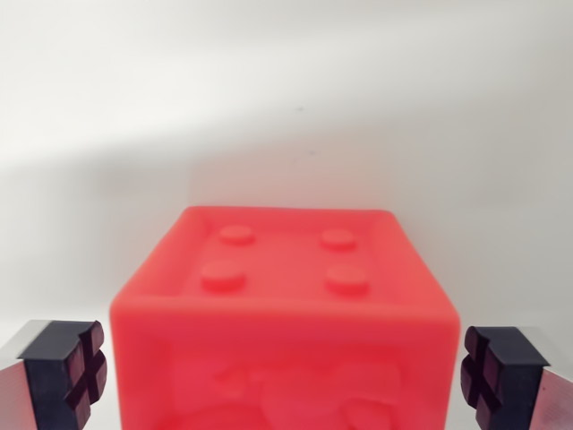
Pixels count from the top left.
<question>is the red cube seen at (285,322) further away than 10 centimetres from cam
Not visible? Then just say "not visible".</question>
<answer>No</answer>
